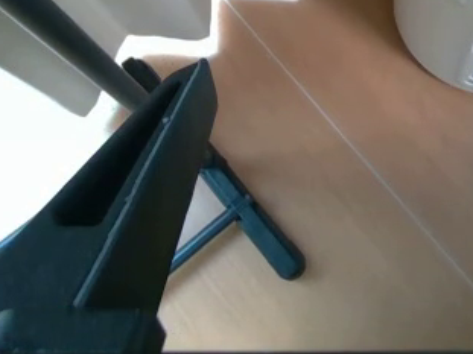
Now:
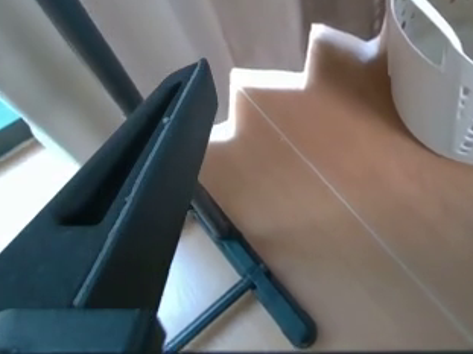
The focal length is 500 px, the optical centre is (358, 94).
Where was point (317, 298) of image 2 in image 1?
[306, 230]
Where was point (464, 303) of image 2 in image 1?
[459, 239]
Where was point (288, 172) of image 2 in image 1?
[276, 94]
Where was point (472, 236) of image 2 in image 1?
[472, 170]
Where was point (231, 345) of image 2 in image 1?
[217, 276]
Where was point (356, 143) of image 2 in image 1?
[352, 64]
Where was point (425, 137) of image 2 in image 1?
[429, 63]
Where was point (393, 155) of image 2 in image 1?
[392, 79]
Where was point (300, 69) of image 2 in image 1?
out of view
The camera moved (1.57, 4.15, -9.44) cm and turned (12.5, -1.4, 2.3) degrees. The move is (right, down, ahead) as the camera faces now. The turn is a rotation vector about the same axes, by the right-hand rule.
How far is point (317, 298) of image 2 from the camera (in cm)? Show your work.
Same point in image 1: (306, 230)
Lens distortion: small
With the camera's turn undone = (306, 230) rotated by (-12.5, 1.4, -2.3) degrees = (323, 358)
Disparity in y = 358 - 298 = 60 px
Pixels from centre = 358 - 94 = 264 px
Depth = (focal length * move down - pixels from centre * move ahead) / disparity = (500 * 4.15 - 264 * (-9.44)) / 60 = (2075 - (-2492.16)) / 60 = 4567.16 / 60 = 76.1 cm
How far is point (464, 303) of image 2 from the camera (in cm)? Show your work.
Same point in image 1: (459, 239)
Lens distortion: small
With the camera's turn undone = (459, 239) rotated by (-12.5, 1.4, -2.3) degrees = (491, 364)
Disparity in y = 364 - 303 = 61 px
Pixels from centre = 364 - 94 = 270 px
Depth = (focal length * move down - pixels from centre * move ahead) / disparity = (500 * 4.15 - 270 * (-9.44)) / 61 = (2075 - (-2548.8)) / 61 = 4623.8 / 61 = 75.8 cm
